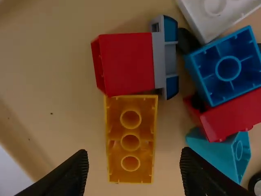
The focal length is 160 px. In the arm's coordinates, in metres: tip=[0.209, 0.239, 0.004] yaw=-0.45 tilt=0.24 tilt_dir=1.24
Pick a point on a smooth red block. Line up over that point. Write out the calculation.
Smooth red block: pixel (127, 63)
Going straight down, the gripper lands at: (135, 144)
Offset right in the picture ≈ -0.004 m
Offset up in the picture ≈ 0.055 m
Picture right, in the arm's axes = (cos(yaw), sin(yaw)) = (cos(-0.45), sin(-0.45)) = (0.900, -0.435)
Picture up, in the arm's axes = (-sin(yaw), cos(yaw)) = (0.435, 0.900)
Move = offset right × picture right + offset up × picture up = -0.004 × (0.900, -0.435) + 0.055 × (0.435, 0.900) = (0.020, 0.051) m
New position = tip + move = (0.209, 0.239) + (0.020, 0.051) = (0.229, 0.290) m
Length of the move = √(0.020² + 0.051²) = 0.055 m
Already lined up (within 0.02 m)? 0.055 ≥ 0.02, so no
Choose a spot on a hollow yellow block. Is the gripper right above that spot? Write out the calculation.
Hollow yellow block: pixel (130, 173)
Going straight down, the gripper lands at: (135, 144)
Offset right in the picture ≈ -0.004 m
Offset up in the picture ≈ -0.025 m
Picture right, in the arm's axes = (cos(yaw), sin(yaw)) = (cos(-0.45), sin(-0.45)) = (0.900, -0.435)
Picture up, in the arm's axes = (-sin(yaw), cos(yaw)) = (0.435, 0.900)
Move = offset right × picture right + offset up × picture up = -0.004 × (0.900, -0.435) + (-0.025) × (0.435, 0.900) = (-0.014, -0.021) m
New position = tip + move = (0.209, 0.239) + (-0.014, -0.021) = (0.195, 0.218) m
Length of the move = √((-0.014)² + (-0.021)²) = 0.025 m
Lined up (within 0.02 m)? 0.025 ≥ 0.02, so no
